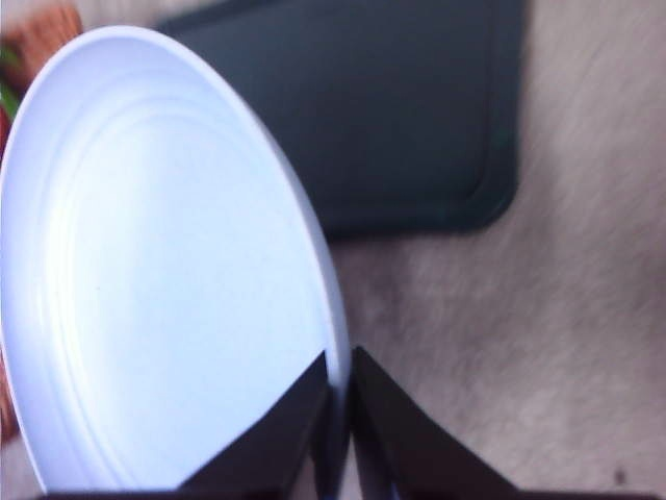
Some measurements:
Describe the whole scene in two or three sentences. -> A pale bluish-white plate is tilted in front of the camera, with its rim between dark gripper fingers at the bottom. Behind it, a dark, flat item with rounded corners lies on a mottled greyish-brown surface. Bits of red, green and orange-brown show at the left edge.
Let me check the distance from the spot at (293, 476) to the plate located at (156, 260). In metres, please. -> 0.133 m
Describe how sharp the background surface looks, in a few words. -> Blurry and out of focus
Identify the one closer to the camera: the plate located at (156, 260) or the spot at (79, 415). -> the plate located at (156, 260)
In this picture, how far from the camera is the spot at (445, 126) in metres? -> 0.220 m
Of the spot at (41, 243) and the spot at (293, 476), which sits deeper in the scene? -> the spot at (41, 243)
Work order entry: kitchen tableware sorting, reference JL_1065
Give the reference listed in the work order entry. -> JL_1065
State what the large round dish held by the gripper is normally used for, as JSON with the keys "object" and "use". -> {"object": "plate", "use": "serving or holding food"}
